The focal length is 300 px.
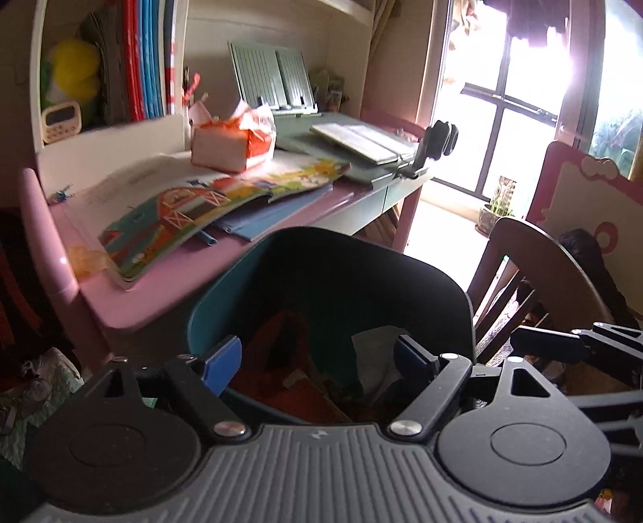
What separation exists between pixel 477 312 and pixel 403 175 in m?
0.318

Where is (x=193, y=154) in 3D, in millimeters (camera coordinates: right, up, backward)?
(-178, 163, -387)

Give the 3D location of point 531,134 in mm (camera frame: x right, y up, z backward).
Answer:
(1884, 1173, -1953)

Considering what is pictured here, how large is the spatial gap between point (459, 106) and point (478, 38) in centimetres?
69.6

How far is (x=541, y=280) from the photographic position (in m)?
0.354

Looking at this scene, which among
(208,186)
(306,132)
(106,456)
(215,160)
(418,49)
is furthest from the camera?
(418,49)

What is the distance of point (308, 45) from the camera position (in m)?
0.897

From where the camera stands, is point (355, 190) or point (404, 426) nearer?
point (404, 426)

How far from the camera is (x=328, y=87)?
0.994m

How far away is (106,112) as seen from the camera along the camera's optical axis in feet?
1.286

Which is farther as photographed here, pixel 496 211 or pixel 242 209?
pixel 496 211

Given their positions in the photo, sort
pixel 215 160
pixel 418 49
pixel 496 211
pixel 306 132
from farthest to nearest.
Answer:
pixel 496 211, pixel 418 49, pixel 306 132, pixel 215 160

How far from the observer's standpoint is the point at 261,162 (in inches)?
17.36

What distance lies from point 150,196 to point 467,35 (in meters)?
2.288

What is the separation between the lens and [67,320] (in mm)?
212

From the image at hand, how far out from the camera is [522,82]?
1753mm

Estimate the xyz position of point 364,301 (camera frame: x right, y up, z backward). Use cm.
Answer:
(5.7, -4.1, -36.4)

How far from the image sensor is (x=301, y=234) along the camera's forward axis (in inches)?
13.25

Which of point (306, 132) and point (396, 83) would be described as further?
point (396, 83)

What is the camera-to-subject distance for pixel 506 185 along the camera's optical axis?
7.427ft

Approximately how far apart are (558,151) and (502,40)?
75.37 inches

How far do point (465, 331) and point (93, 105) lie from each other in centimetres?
66.1

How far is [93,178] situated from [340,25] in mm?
1066
